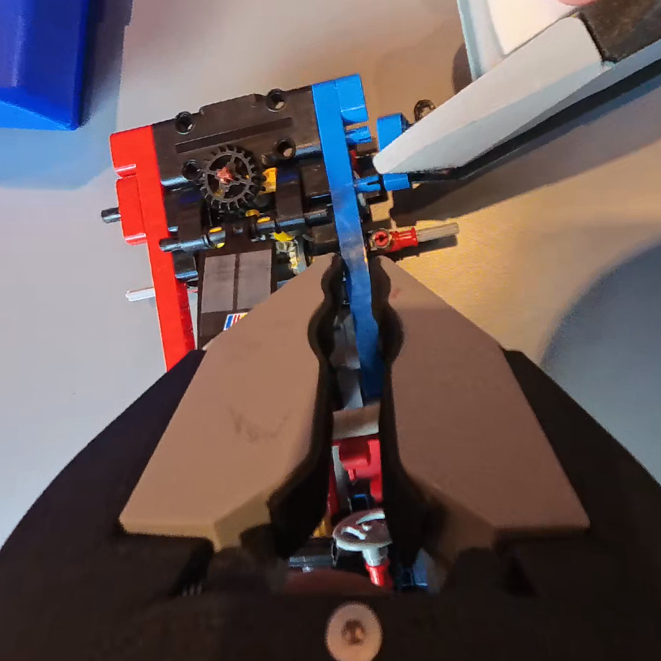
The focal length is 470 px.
Which object has the greater depth, the point at (211, 161) or the point at (627, 530)?
point at (211, 161)

Out of the point at (353, 357) and the point at (108, 330), which is closer in?
point at (353, 357)

Please compare the point at (99, 493) and the point at (336, 466) and say which is nearer to the camera.
point at (99, 493)

please estimate depth for the point at (488, 28)
Answer in centimeters.
12.0

